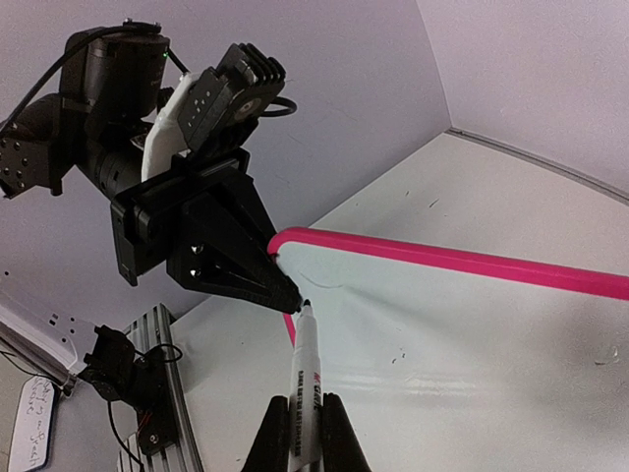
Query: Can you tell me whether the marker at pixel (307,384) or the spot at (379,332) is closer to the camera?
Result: The marker at pixel (307,384)
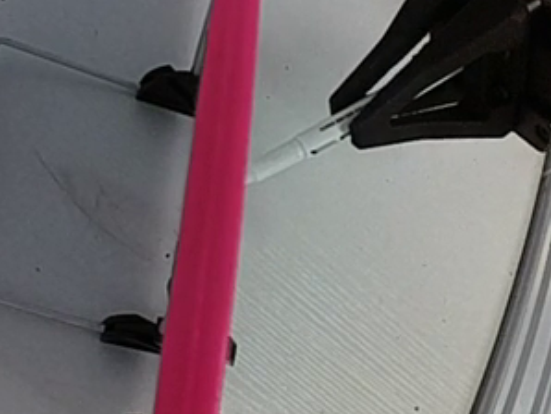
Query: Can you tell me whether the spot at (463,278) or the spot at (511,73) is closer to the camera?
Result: The spot at (511,73)
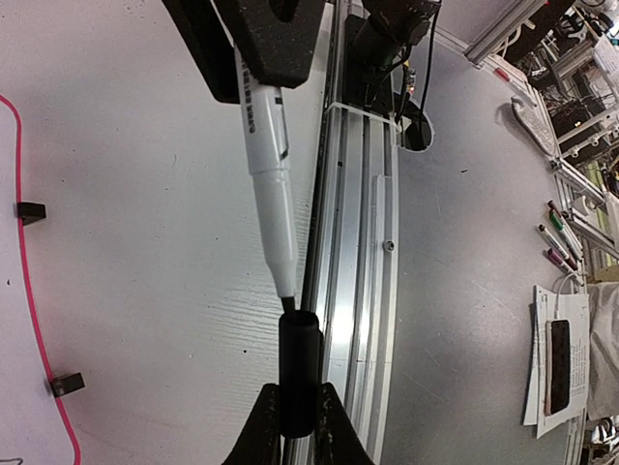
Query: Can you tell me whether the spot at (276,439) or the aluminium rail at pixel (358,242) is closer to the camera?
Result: The spot at (276,439)
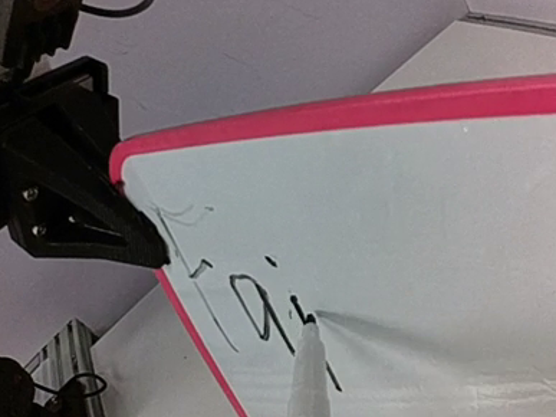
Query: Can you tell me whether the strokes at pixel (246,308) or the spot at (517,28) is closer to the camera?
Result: The strokes at pixel (246,308)
